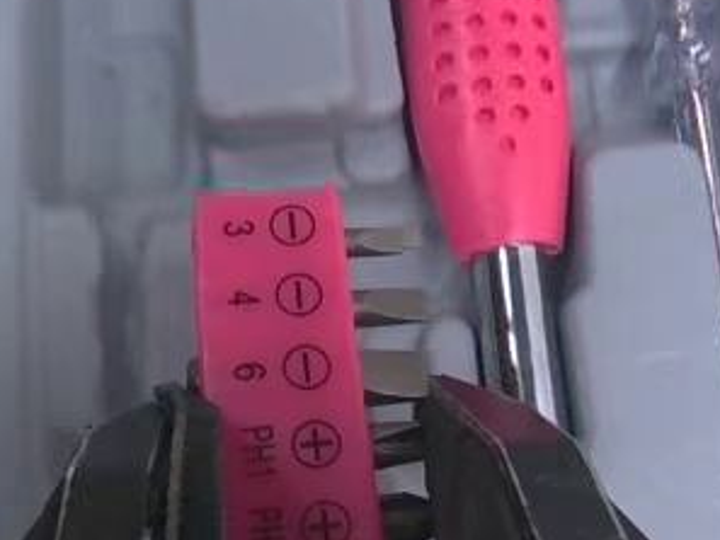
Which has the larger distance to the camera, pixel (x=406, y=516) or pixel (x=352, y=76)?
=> Probably pixel (x=352, y=76).
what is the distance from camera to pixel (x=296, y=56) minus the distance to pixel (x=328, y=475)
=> Depth difference is 3.8 cm.
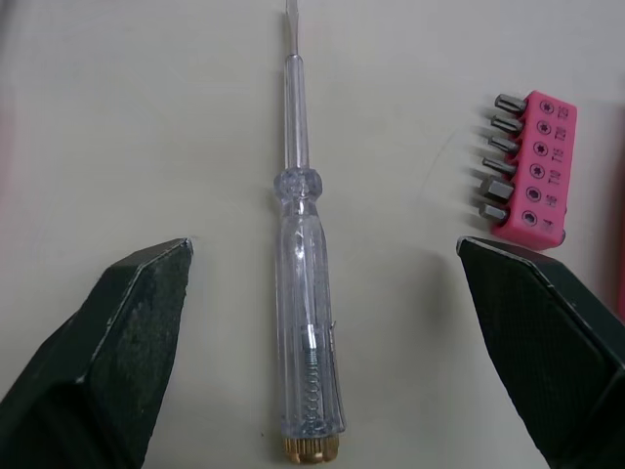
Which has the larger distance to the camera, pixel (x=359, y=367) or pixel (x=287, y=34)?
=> Probably pixel (x=287, y=34).
